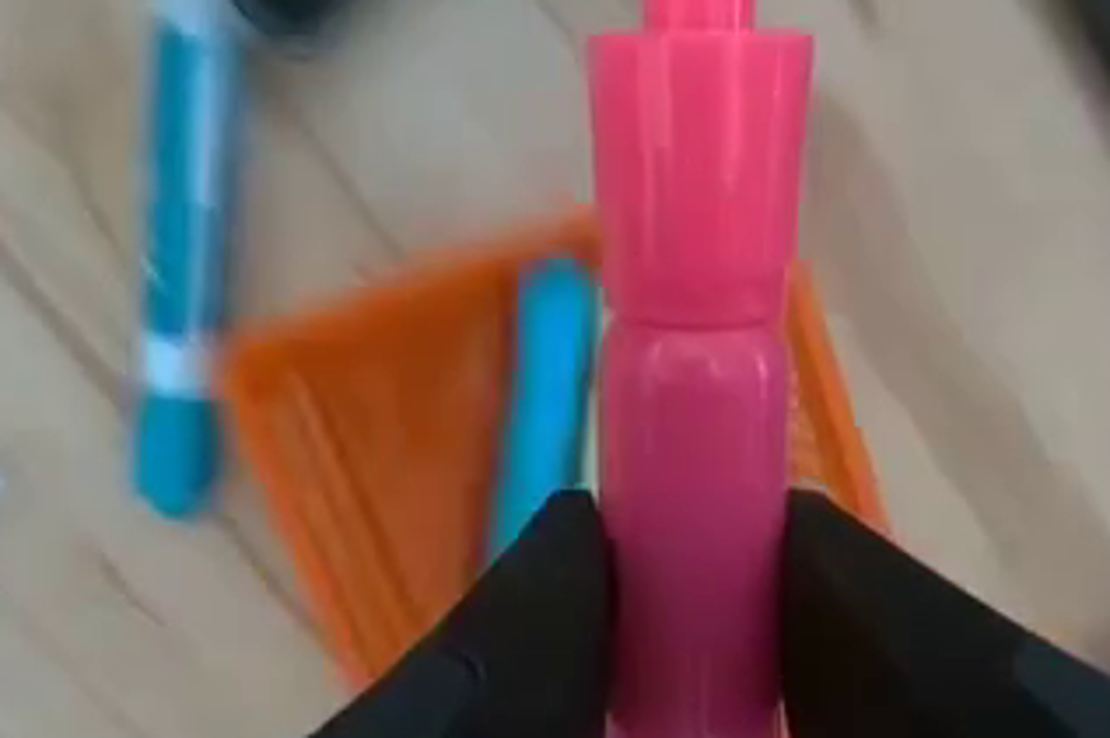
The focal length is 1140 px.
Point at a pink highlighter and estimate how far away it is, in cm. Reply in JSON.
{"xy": [695, 78], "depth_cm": 8.9}
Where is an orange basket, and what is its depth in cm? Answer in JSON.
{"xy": [358, 382], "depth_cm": 26.7}
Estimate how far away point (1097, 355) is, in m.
0.31
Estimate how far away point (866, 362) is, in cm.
29.6
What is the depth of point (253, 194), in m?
0.26
